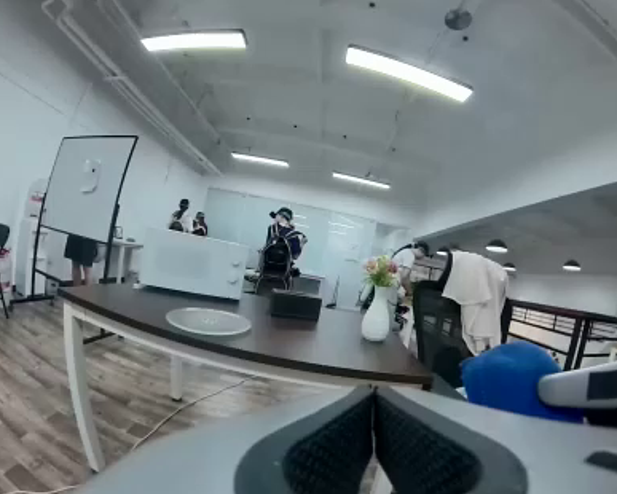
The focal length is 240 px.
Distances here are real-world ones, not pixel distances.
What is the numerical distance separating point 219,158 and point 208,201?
1.12m

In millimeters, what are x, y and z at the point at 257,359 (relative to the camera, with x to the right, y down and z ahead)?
(-136, 275, 576)

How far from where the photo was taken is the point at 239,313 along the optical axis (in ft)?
3.02

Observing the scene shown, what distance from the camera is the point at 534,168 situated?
7.315 feet

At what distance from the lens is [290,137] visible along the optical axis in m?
5.26

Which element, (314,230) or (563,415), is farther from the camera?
(314,230)

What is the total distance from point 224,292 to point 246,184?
18.237ft

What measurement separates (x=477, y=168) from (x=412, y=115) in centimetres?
153.0

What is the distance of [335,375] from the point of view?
0.55 meters

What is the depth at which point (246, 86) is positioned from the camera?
4.08 meters

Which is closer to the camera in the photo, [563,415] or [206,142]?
[563,415]

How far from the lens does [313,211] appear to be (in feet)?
19.74

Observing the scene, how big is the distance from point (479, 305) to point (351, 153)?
517.9 centimetres

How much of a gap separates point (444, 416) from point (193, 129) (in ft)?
19.17

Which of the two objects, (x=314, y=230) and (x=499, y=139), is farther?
(x=314, y=230)

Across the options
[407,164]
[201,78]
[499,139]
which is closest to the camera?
[499,139]

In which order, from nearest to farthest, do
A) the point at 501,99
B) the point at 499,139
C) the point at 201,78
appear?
the point at 501,99 < the point at 499,139 < the point at 201,78

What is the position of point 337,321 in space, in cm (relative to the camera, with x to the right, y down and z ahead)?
(12.0, 33.2, 104.2)

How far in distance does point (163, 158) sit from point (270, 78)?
2.54 meters

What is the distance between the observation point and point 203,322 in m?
0.70

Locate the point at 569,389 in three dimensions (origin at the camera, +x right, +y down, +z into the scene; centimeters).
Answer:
(16.9, 9.7, 8.3)

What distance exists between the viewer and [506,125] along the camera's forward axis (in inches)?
106.15

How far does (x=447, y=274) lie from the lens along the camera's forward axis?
2.798 ft
